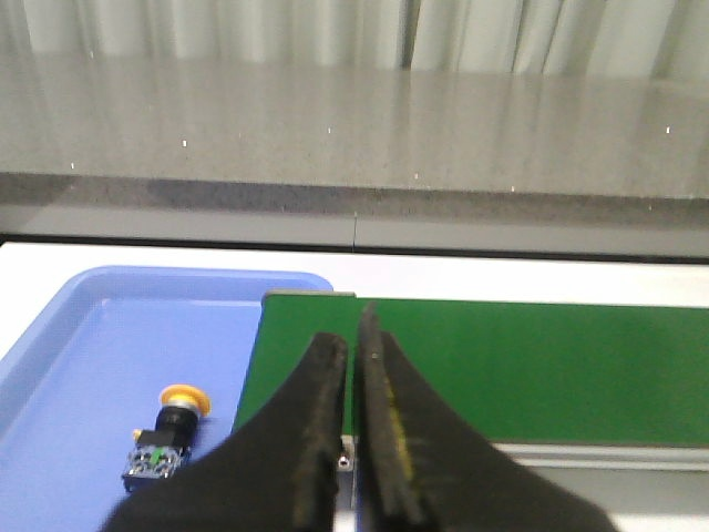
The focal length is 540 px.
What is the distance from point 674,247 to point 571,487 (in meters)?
0.40

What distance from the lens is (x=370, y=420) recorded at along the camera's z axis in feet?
0.28

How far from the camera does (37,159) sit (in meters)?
0.63

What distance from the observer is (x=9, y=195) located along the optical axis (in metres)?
0.61

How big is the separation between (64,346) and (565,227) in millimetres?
536

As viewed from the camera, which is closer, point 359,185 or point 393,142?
point 359,185

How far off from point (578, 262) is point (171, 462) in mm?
502

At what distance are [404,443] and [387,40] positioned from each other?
1128 millimetres

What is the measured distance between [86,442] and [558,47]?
1082 millimetres

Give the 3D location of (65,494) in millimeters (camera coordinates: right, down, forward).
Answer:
(-195, 171, 369)

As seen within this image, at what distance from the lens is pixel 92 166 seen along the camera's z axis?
614 mm

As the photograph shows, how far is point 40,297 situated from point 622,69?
1.15m

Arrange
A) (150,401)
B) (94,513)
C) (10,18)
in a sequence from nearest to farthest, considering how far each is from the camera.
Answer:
(94,513) < (150,401) < (10,18)

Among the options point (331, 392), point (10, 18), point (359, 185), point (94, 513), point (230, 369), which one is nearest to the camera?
point (331, 392)

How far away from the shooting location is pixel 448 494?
61mm

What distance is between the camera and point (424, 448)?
7.2cm

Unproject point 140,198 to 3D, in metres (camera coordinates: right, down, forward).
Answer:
(-0.242, -0.048, 0.613)

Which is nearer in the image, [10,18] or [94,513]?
[94,513]

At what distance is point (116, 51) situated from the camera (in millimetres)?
1114

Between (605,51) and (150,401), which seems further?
(605,51)

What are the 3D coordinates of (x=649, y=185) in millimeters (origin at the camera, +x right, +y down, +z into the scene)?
(340, -64, 633)

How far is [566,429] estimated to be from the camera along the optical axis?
1.150ft

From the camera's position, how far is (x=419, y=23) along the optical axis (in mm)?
1096
